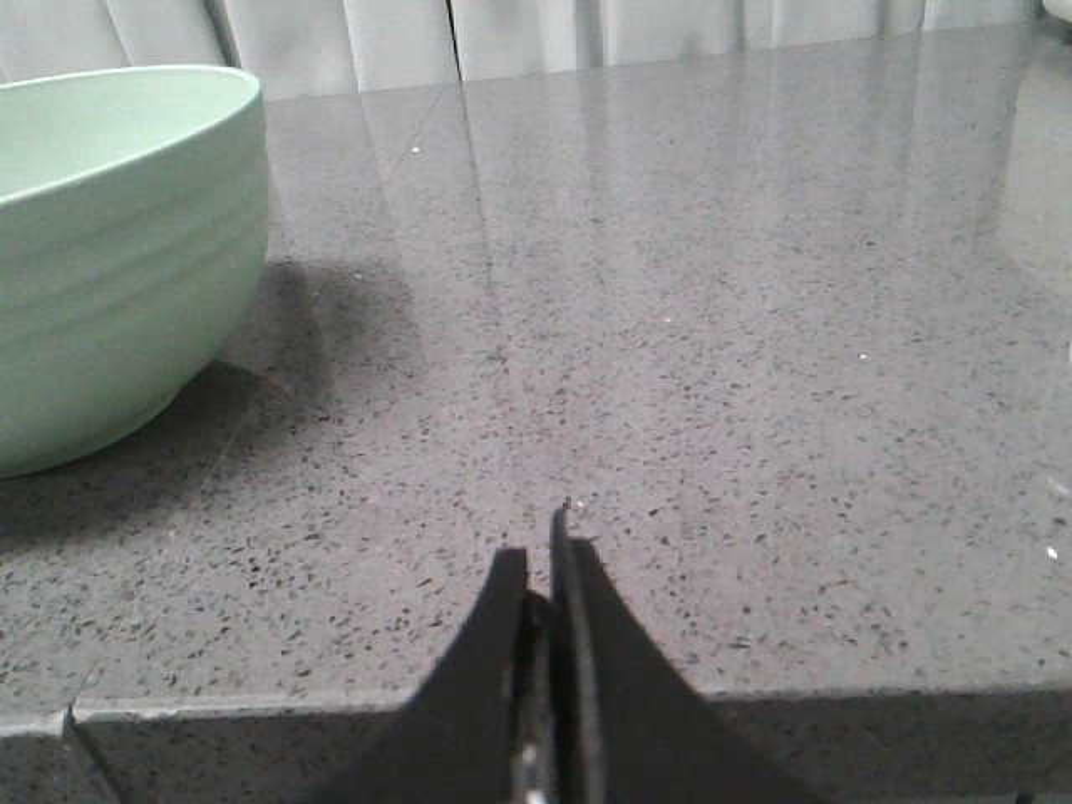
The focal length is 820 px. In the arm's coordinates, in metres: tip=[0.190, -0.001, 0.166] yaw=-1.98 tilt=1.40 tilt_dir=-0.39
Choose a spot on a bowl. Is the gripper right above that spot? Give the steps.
Bowl: pixel (136, 166)
Where the gripper would land: below the picture
Gap right in the picture ≈ -0.097 m
Gap up in the picture ≈ 0.119 m
Picture right, in the arm's axes = (cos(yaw), sin(yaw)) = (cos(-1.98), sin(-1.98)) = (-0.398, -0.917)
Picture up, in the arm's axes = (-sin(yaw), cos(yaw)) = (0.917, -0.398)
Move = gap right × picture right + gap up × picture up = -0.097 × (-0.398, -0.917) + 0.119 × (0.917, -0.398) = (0.148, 0.042) m
Target = tip + move = (0.190, -0.001) + (0.148, 0.042) = (0.338, 0.041) m
Distance to move = √(0.148² + 0.042²) = 0.154 m
Lined up (within 0.02 m)? 0.154 ≥ 0.02, so no
